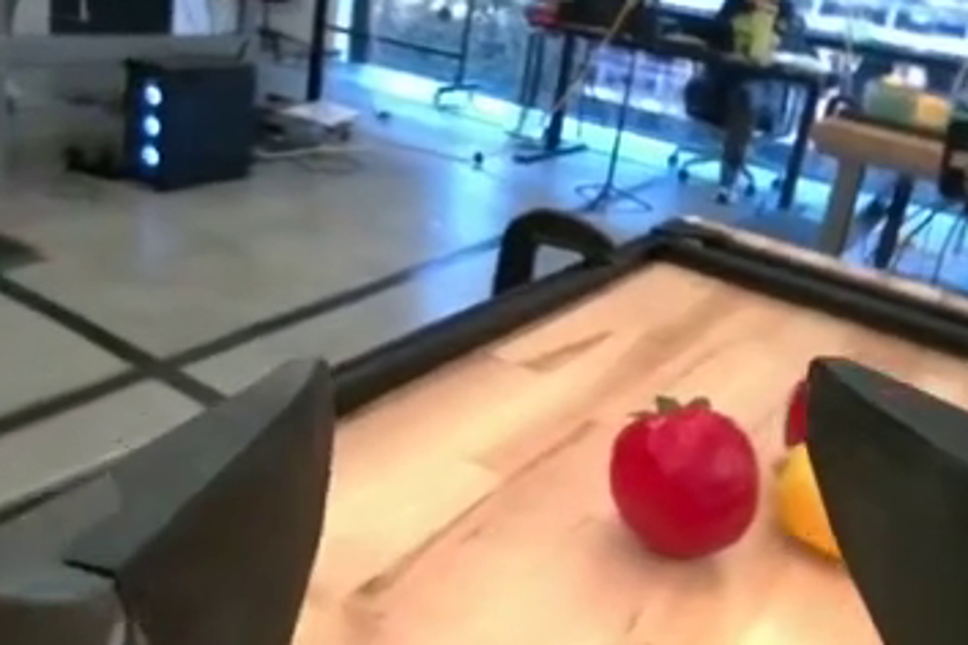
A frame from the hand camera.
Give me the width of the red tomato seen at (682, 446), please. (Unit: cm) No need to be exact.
6 centimetres.
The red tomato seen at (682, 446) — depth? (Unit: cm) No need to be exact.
38 centimetres.
